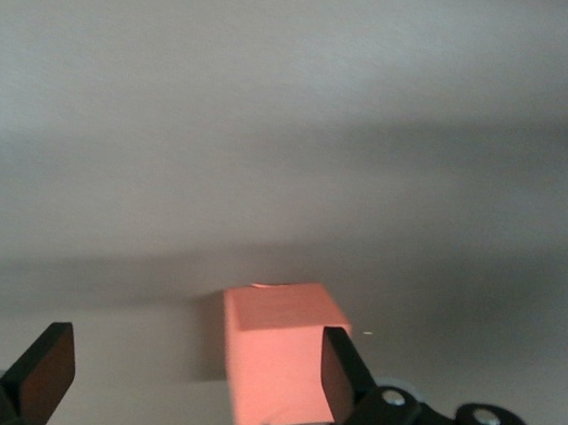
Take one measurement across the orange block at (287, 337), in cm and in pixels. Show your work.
Physical span ≈ 7.9 cm
Edges: (286, 285), (291, 424)
Apparent span = sqrt((291 - 286)^2 + (424 - 285)^2) = 139 px
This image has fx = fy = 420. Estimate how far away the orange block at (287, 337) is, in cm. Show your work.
Distance from the camera = focal length * physical span / apparent span = 420 * 7.9 / 139 = 23.9 cm
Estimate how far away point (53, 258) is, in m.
0.263
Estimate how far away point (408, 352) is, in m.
0.294
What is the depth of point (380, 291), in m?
0.284
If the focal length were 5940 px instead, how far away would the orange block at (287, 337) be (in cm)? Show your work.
Distance from the camera = focal length * physical span / apparent span = 5940 * 7.9 / 139 = 337.6 cm
